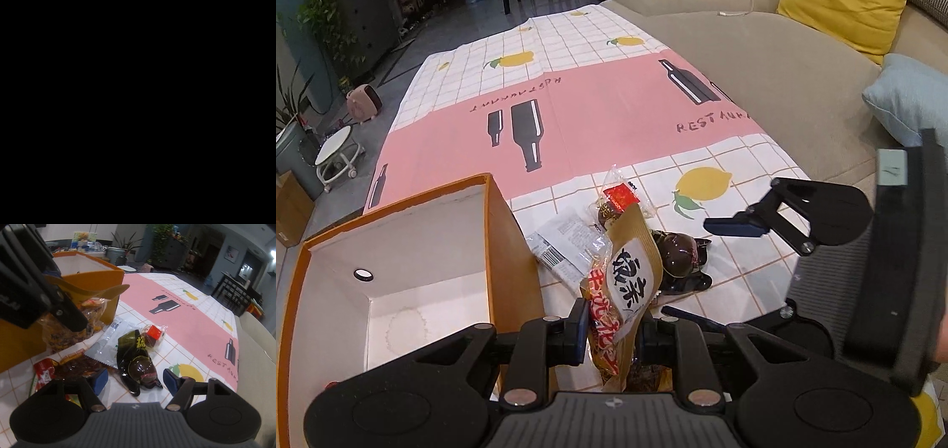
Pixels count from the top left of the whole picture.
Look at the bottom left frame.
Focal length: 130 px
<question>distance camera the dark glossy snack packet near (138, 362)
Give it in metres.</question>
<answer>0.136 m.</answer>
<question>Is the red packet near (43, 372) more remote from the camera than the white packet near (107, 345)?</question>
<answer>No.</answer>
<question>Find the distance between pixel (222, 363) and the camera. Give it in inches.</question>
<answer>10.8 in.</answer>
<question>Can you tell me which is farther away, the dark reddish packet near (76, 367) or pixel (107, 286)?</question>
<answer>Pixel (107, 286).</answer>
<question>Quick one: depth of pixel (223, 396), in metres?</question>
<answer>0.057 m.</answer>
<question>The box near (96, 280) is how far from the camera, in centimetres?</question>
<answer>16.8 cm.</answer>
